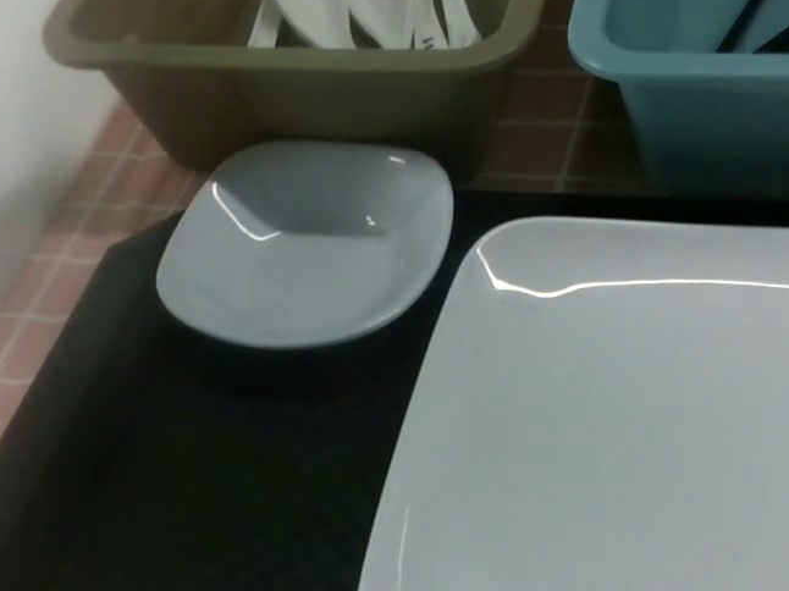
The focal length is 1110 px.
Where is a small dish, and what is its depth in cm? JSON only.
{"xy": [308, 242], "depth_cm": 54.0}
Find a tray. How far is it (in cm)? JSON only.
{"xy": [145, 563], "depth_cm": 45.1}
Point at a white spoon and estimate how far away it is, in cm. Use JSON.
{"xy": [308, 20], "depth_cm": 61.5}
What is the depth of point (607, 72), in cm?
44.0
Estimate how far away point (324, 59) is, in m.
0.479
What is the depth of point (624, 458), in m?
0.438
